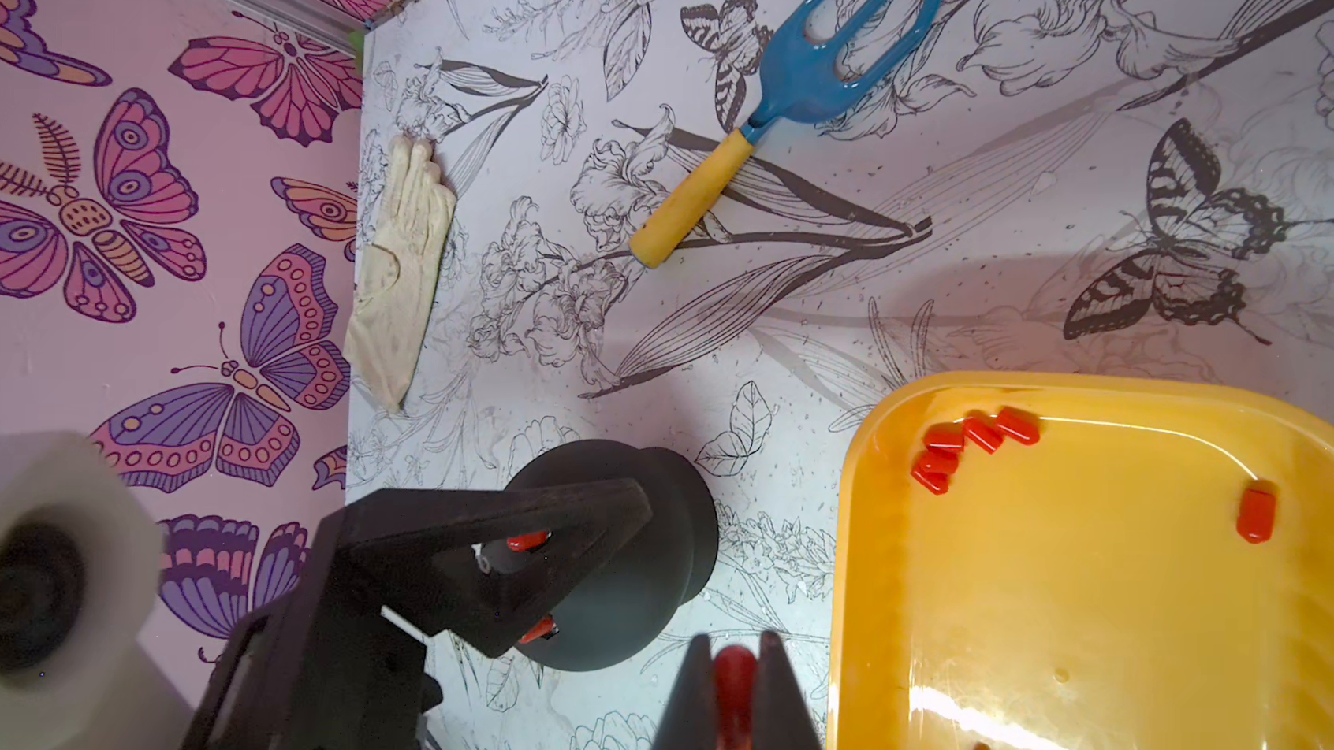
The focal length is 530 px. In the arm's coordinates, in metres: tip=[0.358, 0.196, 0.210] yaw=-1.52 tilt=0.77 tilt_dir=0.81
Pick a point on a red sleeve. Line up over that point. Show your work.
Red sleeve: at (734, 707)
Where the gripper would land: (961, 502)
Offset right in the picture ≈ 0.008 m, ignoring height (the point only appears left of the landing spot because of the viewpoint)
Offset up in the picture ≈ 0.000 m
Picture right, in the arm's axes = (cos(yaw), sin(yaw)) = (cos(-1.52), sin(-1.52)) = (0.051, -0.999)
Picture up, in the arm's axes = (-sin(yaw), cos(yaw)) = (0.999, 0.051)
Move = offset right * picture right + offset up * picture up = 0.008 * (0.051, -0.999) + 0.000 * (0.999, 0.051) = (0.000, -0.008) m
New position = tip + move = (0.358, 0.196) + (0.000, -0.008) = (0.358, 0.188) m
Distance to move = sqrt(0.000^2 + (-0.008)^2) = 0.008 m
Already lined up (within 0.02 m)? 0.008 < 0.02, so yes
